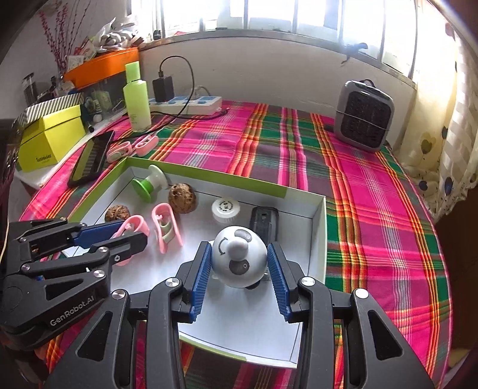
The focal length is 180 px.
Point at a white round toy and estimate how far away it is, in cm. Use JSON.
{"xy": [239, 253], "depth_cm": 10.6}
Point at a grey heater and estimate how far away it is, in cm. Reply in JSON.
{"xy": [364, 115], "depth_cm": 25.8}
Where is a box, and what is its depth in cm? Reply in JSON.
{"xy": [231, 311], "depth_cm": 12.5}
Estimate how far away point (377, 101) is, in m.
0.226
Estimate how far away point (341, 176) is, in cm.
23.8
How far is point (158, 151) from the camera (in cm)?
27.4
